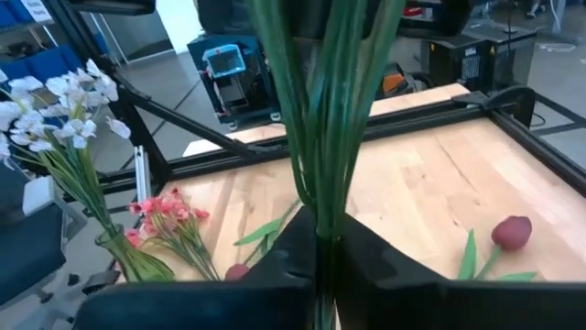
What's the as-the-crow-flies distance from the spot at pixel (426, 238) to the spot at pixel (339, 242)?
A. 0.372 m
B. 0.713 m

A

How far is the spot at pixel (114, 88) from me, looking through this camera?
A. 1.210 m
B. 2.099 m
C. 0.698 m
D. 0.402 m

D

How far into the scene is the spot at pixel (60, 147), counting from the camera?
A. 0.197 m
B. 0.342 m

B

